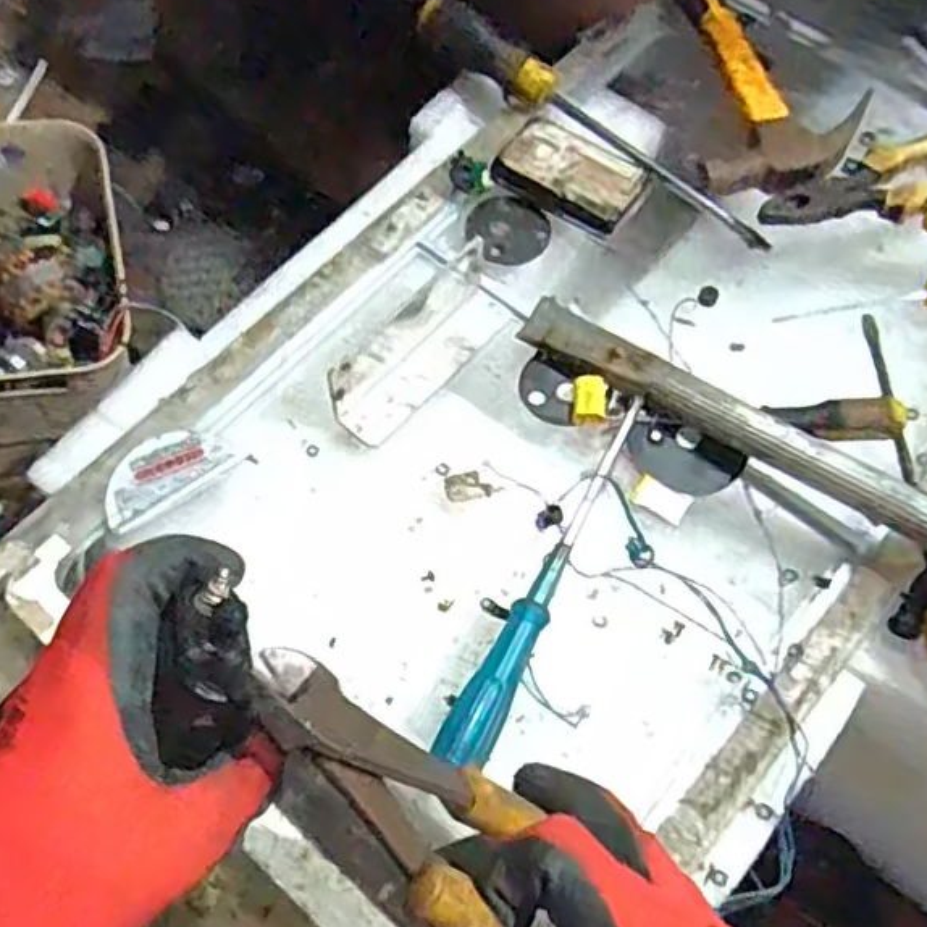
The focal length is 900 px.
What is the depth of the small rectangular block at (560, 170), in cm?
60.7
